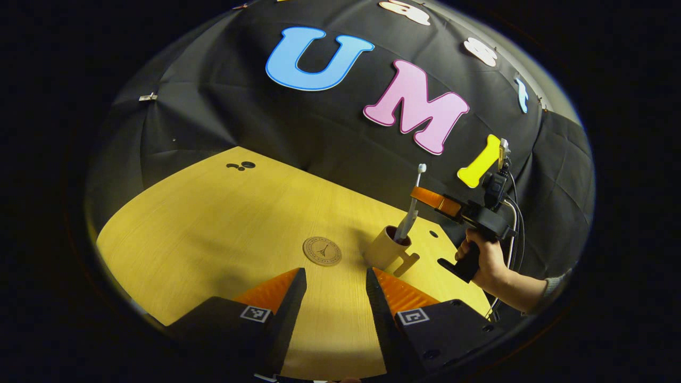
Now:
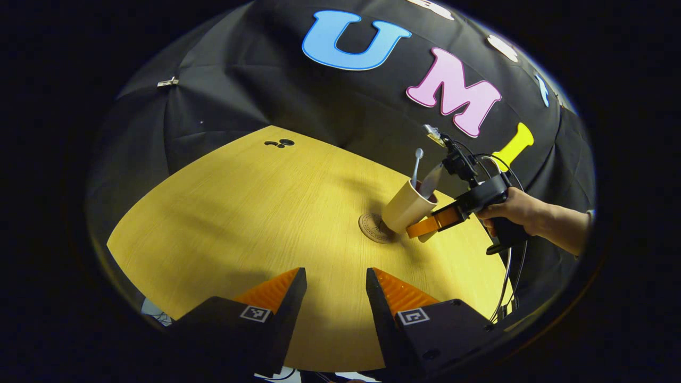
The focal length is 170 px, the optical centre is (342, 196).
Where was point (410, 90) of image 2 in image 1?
[368, 109]
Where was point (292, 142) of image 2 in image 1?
[254, 165]
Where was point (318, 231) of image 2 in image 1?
[259, 252]
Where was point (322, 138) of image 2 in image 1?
[283, 159]
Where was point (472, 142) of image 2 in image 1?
[435, 160]
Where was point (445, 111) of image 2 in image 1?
[404, 130]
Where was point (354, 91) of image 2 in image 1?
[313, 112]
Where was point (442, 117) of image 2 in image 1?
[402, 136]
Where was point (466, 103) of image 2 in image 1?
[429, 119]
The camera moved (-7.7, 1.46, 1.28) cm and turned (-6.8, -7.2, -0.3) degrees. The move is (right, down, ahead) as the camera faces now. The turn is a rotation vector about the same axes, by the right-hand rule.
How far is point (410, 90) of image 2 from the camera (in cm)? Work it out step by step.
Match in image 1: (368, 109)
Lens distortion: too large to triangulate
Estimated depth ≈ 43.5 cm
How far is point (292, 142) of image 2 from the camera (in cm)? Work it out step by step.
Match in image 1: (254, 165)
Lens distortion: too large to triangulate
Estimated depth ≈ 54.9 cm
